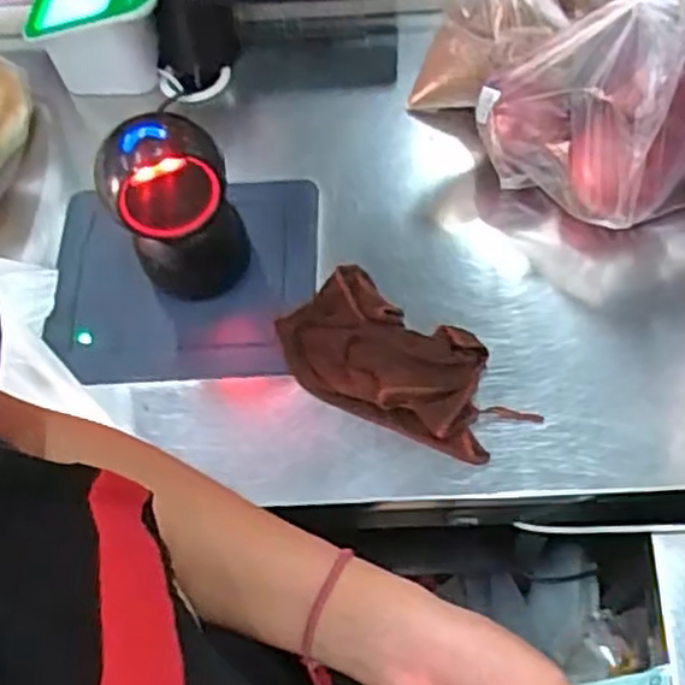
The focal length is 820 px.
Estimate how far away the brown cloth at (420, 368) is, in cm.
64.8
